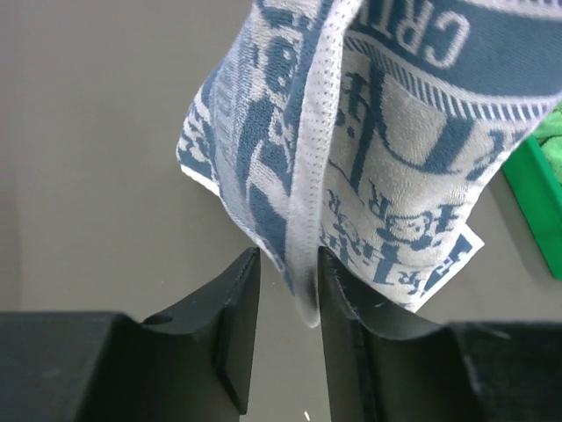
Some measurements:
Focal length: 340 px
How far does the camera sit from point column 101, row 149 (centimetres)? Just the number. 37.0
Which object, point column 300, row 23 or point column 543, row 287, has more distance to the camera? point column 543, row 287
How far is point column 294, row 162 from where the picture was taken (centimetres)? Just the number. 12.2
